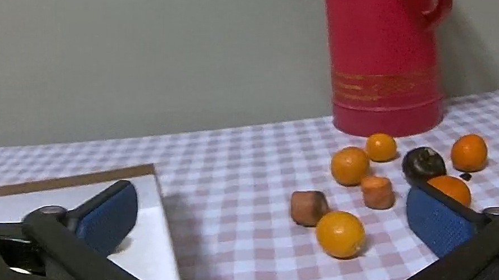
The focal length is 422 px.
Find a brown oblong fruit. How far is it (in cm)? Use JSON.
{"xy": [308, 208], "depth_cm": 32.0}
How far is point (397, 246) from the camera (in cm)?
28.3
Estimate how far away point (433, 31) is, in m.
0.50
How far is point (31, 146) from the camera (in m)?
0.59
